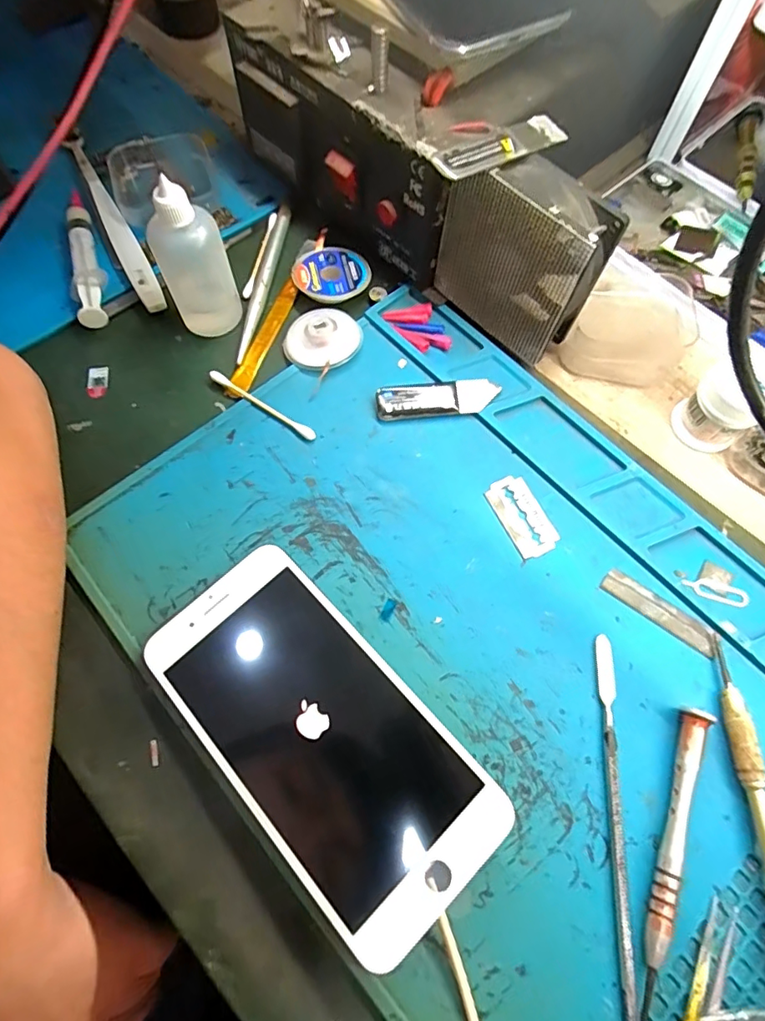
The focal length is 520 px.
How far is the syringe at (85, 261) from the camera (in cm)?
31.0
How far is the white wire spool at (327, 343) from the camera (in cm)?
29.5
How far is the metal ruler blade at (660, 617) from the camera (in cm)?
24.6
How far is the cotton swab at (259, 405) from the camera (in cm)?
28.1
